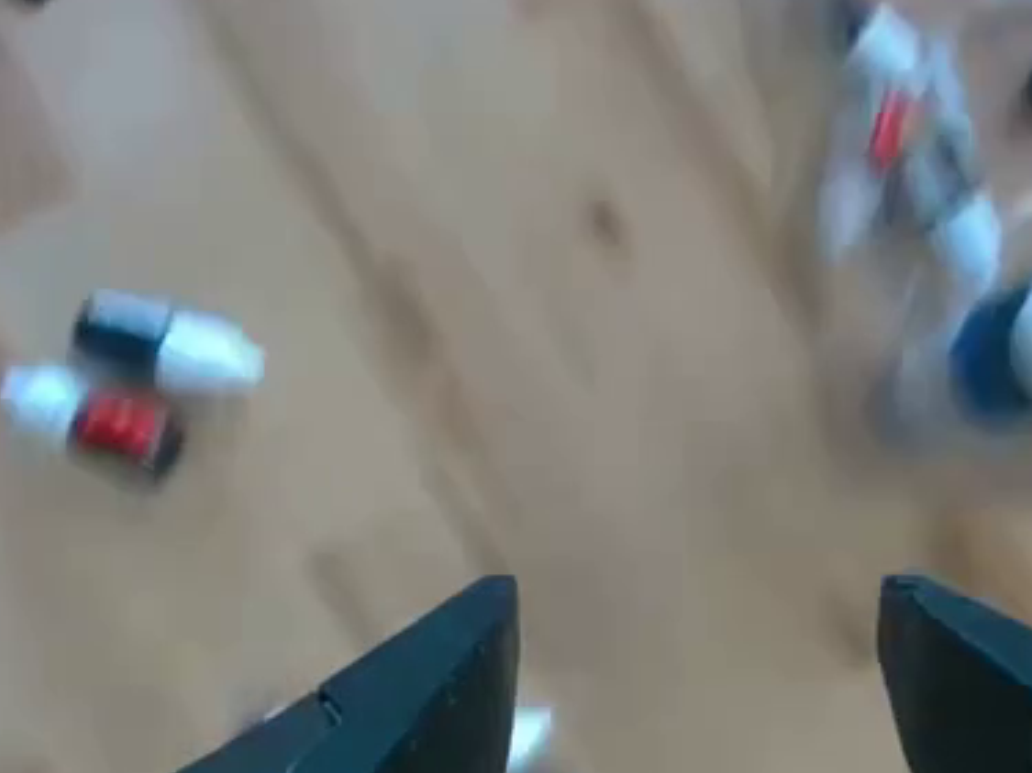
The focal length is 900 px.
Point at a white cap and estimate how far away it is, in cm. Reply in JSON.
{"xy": [42, 389], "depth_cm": 24.6}
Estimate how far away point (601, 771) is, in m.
0.255
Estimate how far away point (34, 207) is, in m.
0.257
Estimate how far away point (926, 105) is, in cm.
28.1
